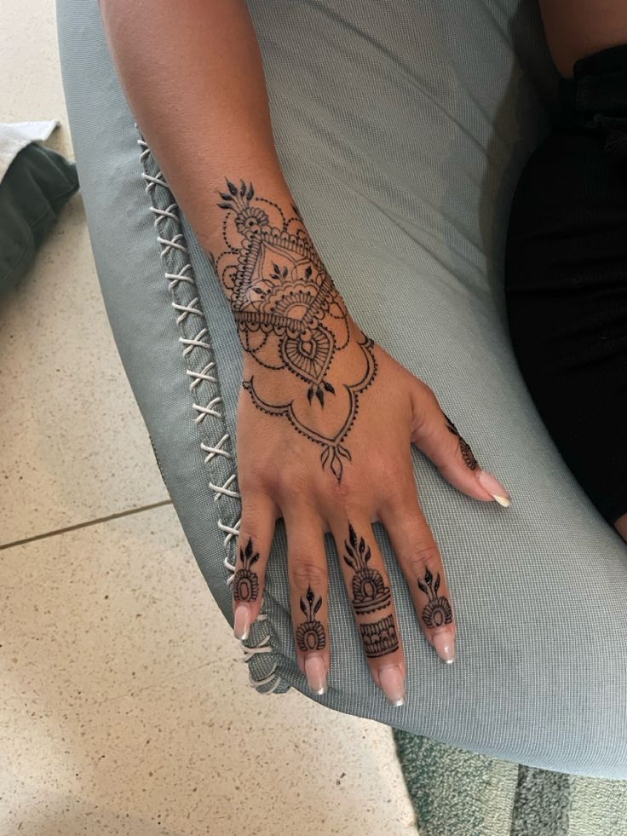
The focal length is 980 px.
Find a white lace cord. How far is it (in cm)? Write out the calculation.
Position in the image: (199, 377)
Endpoints: (135, 125), (267, 692)
Apparent size = √((267 - 135)² + (692 - 125)²) = 582 px
Physical size ≈ 25.0 cm
Depth = focal length · physical size / apparent size = 980 · 25.0 / 582 = 42.1 cm
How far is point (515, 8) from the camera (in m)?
0.50
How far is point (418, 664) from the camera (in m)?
0.38
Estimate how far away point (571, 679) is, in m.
0.39
